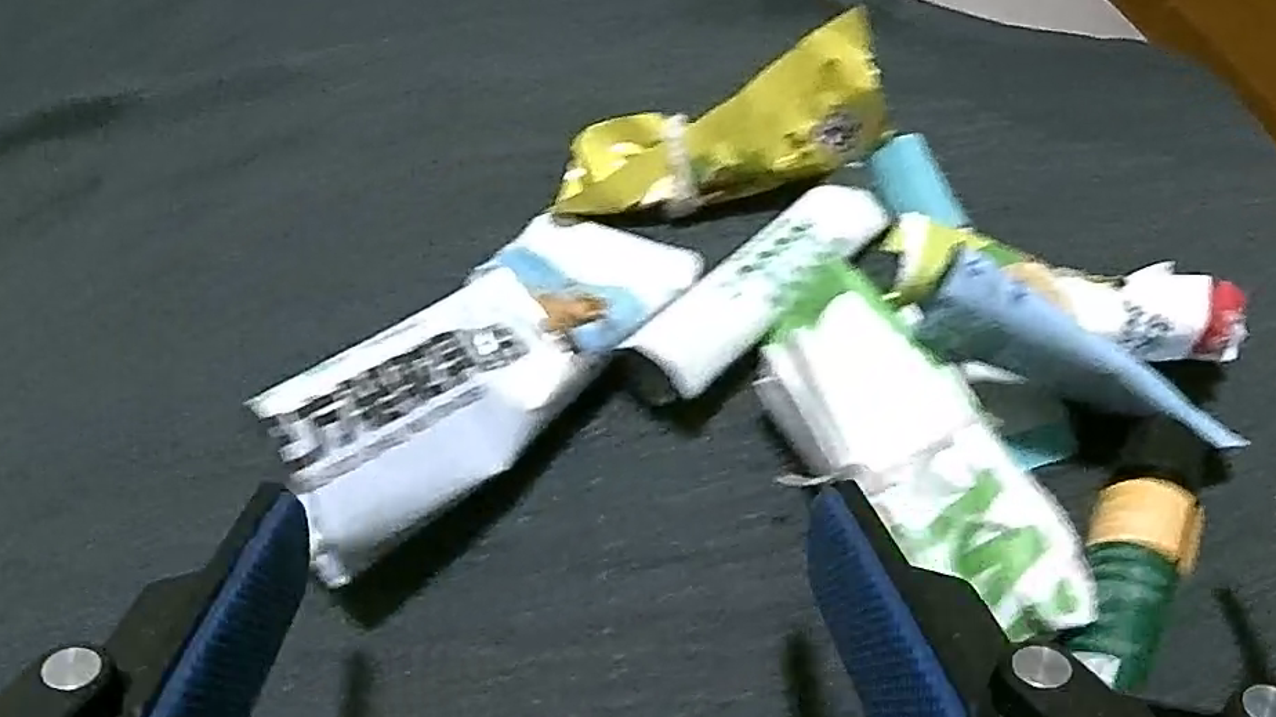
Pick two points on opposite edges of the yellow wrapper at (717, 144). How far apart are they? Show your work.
Actual size ≈ 8.6 cm
Opposite edges: (563, 213), (877, 74)
Apparent size = √((877 − 563)² + (213 − 74)²) = 343 px
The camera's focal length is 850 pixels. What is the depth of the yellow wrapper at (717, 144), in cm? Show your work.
Distance from the camera = focal length × actual size ÷ apparent size = 850 × 8.6 ÷ 343 = 21.3 cm
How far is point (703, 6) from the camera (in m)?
0.331
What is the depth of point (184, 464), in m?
0.173
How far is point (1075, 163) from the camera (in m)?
0.216
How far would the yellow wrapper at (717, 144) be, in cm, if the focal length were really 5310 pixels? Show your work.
Distance from the camera = focal length × actual size ÷ apparent size = 5310 × 8.6 ÷ 343 = 133.1 cm
